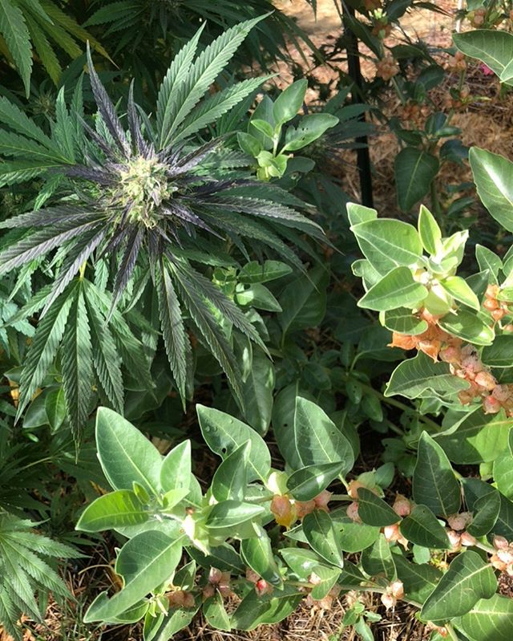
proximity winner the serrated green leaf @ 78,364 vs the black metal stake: The serrated green leaf.
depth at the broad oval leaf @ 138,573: 24.9 in.
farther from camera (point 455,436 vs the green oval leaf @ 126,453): Point 455,436.
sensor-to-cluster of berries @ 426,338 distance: 28.5 in.
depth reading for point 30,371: 31.5 in.
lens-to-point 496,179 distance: 30.2 in.
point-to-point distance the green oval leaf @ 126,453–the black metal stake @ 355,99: 27.0 in.
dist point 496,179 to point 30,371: 15.3 in.
